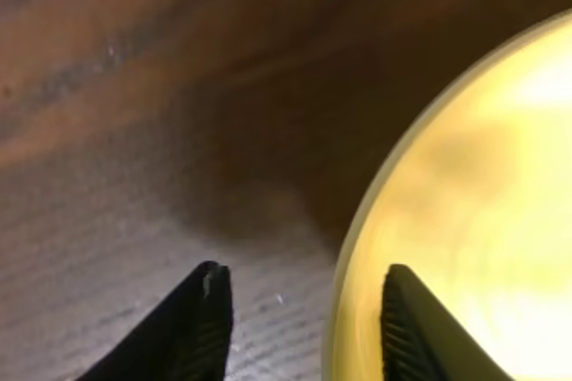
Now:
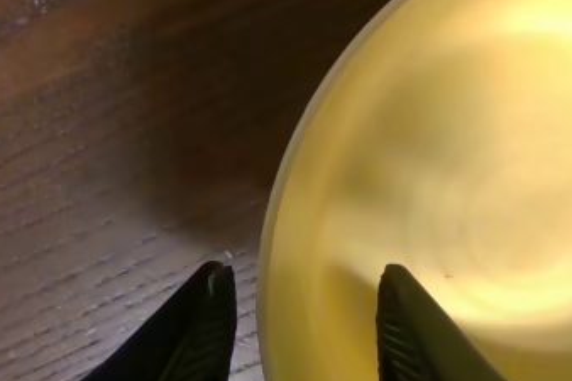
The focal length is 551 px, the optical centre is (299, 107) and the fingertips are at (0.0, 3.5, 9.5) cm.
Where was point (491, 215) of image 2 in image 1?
[540, 274]
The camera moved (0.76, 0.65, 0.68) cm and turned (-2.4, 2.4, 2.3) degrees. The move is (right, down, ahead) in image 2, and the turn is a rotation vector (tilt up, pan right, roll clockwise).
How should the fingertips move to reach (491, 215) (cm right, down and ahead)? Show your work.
Same point in image 1: (540, 274)
Lens distortion: small
Without the rotation = (540, 274) rotated by (2.4, -2.4, -2.3) degrees = (516, 237)
Parallax in x = 516 - 491 = 25 px
Pixels from centre = 516 - 299 = 217 px
Depth = (focal length * move right - pixels from centre * move ahead) / parallax = (551 * 0.76 - 217 * 0.68) / 25 = (418.76 - 147.56) / 25 = 271.2 / 25 = 10.8 cm
Right of the camera = (x - centre x) * depth / focal length = (491 - 299) * 10.8 / 551 = 3.8 cm
Down from the camera = (y - centre y) * depth / focal length = (215 - 107) * 10.8 / 551 = 2.1 cm
From the fingertips = (right, down, depth) - fingertips = (3.8, 2.1, 10.8) - (0.0, 3.5, 9.5) = (3.8, -1.4, 1.3) cm
Would the fingertips close on that exact spot? no
